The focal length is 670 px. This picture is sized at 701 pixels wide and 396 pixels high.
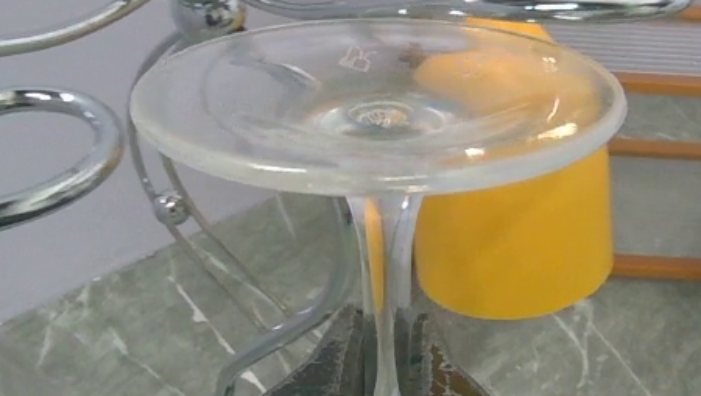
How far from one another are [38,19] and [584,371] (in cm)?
43.1

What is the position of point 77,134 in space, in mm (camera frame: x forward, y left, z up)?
(512, 195, 44)

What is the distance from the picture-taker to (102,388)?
1.550ft

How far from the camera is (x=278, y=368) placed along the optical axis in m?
0.473

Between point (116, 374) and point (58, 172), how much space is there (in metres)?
0.154

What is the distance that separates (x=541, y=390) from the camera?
17.32 inches

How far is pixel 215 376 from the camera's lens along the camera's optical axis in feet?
1.551

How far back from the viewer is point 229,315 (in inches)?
20.42

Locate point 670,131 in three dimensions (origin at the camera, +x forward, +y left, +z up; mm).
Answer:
(678, -336, 70)

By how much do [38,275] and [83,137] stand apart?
113mm

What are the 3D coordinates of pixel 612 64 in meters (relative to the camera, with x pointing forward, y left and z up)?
(0.482, -0.193, 0.098)

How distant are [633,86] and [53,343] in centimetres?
45.4

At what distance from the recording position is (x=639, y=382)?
1.439ft

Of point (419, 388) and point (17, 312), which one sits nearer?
point (419, 388)

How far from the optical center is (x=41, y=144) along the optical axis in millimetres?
499

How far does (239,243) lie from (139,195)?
0.288 ft

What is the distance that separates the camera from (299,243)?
579mm

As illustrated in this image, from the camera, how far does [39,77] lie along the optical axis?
0.482 meters

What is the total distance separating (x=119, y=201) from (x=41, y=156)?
0.068 metres
